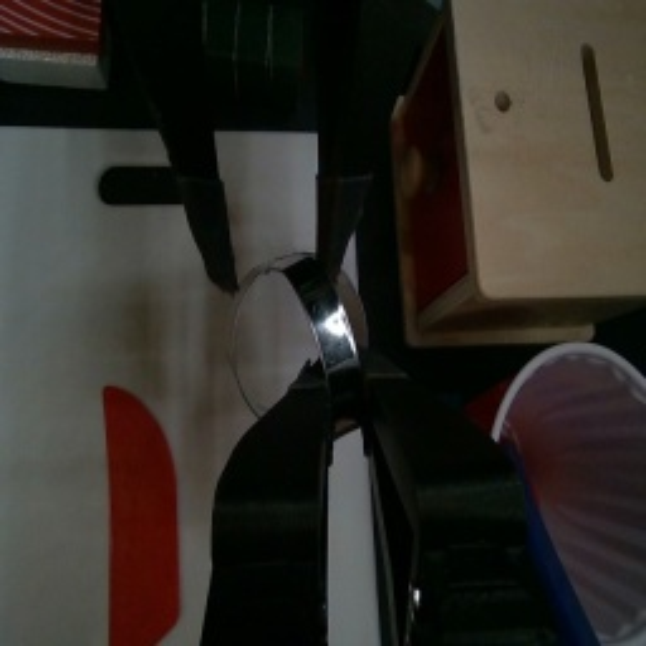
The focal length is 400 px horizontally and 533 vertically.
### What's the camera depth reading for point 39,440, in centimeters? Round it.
approximately 23 cm

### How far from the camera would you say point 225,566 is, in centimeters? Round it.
approximately 7 cm

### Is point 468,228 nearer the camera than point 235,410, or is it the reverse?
point 468,228

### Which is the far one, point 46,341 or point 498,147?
point 46,341

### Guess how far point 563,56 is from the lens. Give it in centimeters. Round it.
approximately 21 cm

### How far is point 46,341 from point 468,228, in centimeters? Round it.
approximately 25 cm

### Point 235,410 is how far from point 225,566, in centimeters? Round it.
approximately 19 cm

